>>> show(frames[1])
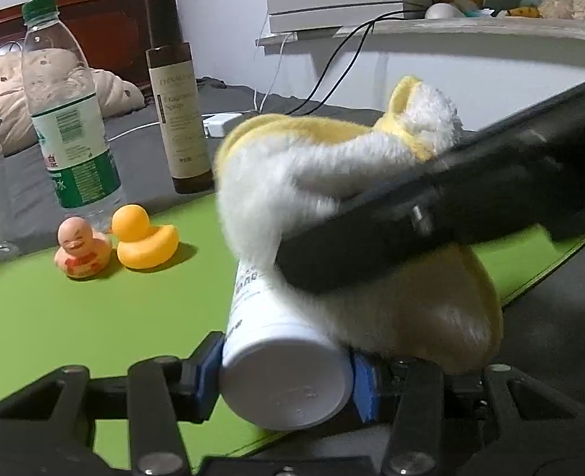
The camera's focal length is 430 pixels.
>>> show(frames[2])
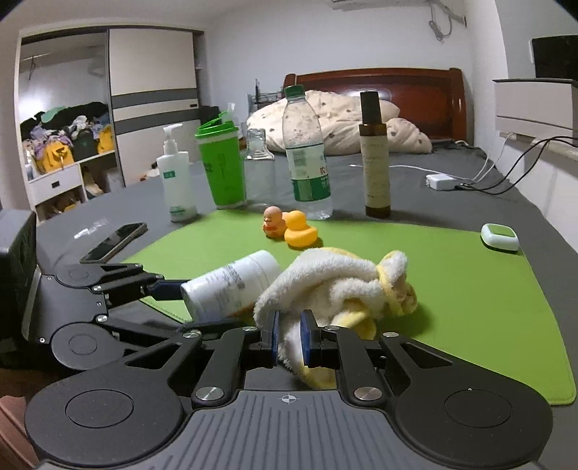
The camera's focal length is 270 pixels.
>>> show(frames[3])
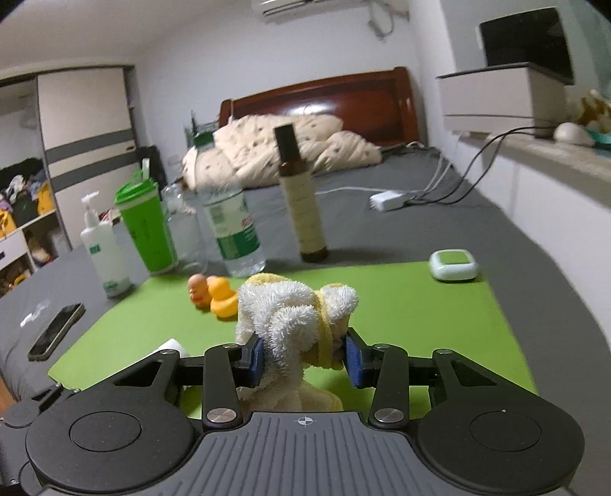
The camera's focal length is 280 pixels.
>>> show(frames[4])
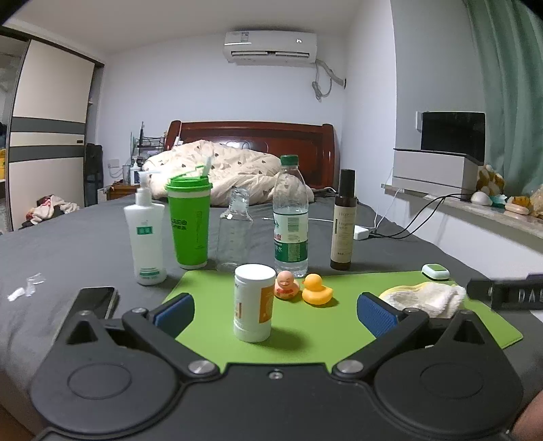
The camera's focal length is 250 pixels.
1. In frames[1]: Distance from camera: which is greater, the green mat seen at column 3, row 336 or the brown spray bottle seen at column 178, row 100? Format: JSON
{"value": "brown spray bottle"}
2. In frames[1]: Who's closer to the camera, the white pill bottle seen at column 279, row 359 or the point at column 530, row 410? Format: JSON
{"value": "point at column 530, row 410"}
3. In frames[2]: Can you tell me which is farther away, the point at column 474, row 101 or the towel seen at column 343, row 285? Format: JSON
{"value": "point at column 474, row 101"}
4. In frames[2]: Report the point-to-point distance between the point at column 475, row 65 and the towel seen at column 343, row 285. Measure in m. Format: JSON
{"value_m": 1.919}
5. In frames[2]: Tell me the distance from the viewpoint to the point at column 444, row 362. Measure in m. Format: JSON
{"value_m": 0.065}
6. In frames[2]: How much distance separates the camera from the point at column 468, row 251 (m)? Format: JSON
{"value_m": 0.278}
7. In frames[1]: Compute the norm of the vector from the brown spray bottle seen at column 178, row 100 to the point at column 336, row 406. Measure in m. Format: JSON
{"value_m": 0.336}
